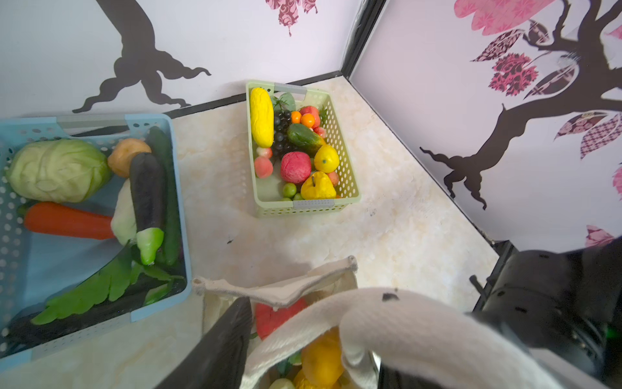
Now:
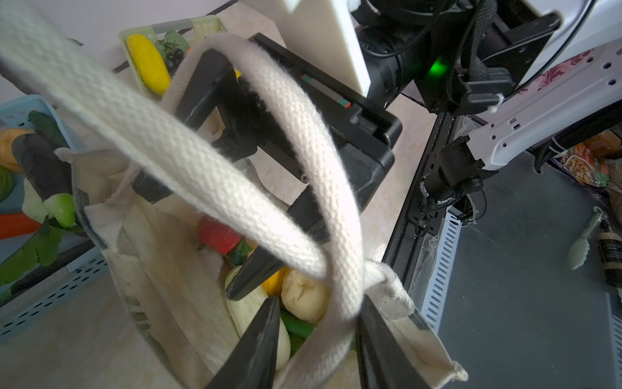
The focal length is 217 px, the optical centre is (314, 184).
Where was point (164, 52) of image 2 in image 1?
[275, 108]
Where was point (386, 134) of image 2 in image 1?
moved
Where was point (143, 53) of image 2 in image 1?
[261, 108]
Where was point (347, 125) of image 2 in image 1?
out of view
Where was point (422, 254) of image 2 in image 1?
out of view
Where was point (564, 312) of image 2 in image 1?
out of view
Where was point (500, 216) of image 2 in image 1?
out of view
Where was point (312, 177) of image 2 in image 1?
moved
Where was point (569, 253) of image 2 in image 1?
out of view
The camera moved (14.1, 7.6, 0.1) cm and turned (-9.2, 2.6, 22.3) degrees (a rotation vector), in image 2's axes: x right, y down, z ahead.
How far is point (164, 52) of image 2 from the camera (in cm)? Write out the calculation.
In image 1: (275, 108)
Lens distortion: small, but non-square pixels can throw off triangulation
Depth by eye ≈ 46.4 cm
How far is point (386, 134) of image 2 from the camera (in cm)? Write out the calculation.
In image 1: it moved, so can't triangulate
Depth by eye ≈ 9.7 cm
